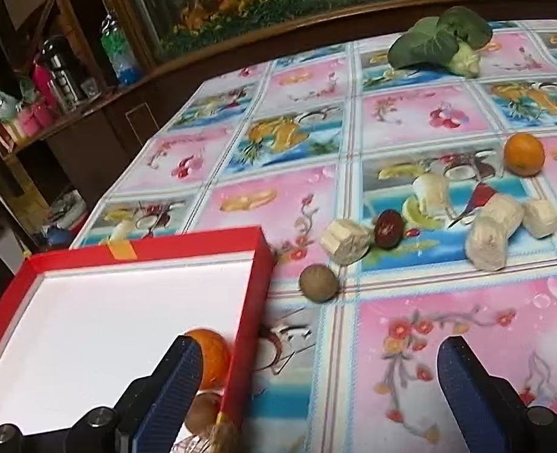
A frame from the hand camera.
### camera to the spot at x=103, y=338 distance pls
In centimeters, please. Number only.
23.9

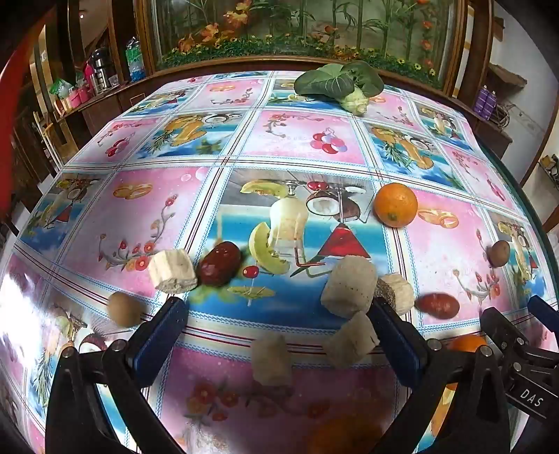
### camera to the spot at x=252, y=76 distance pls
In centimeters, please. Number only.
35.4

